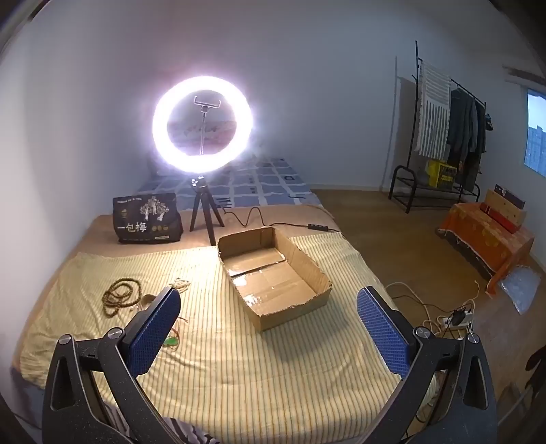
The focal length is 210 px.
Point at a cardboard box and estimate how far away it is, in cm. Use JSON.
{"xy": [279, 284], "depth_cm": 46.8}
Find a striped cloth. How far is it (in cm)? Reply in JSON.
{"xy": [313, 379], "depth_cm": 27.4}
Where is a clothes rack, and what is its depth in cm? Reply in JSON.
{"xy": [408, 182], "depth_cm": 161.1}
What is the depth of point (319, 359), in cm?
30.9
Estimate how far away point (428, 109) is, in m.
1.25
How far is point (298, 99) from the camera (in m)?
1.56
